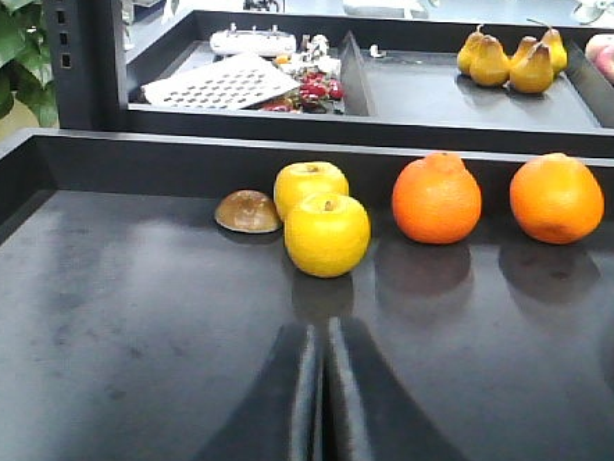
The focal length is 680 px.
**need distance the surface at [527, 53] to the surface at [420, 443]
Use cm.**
127.8

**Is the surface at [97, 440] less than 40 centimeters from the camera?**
Nope.

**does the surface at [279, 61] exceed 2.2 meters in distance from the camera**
Nope.

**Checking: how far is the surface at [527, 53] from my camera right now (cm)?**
124.7

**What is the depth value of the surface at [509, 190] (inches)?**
30.7

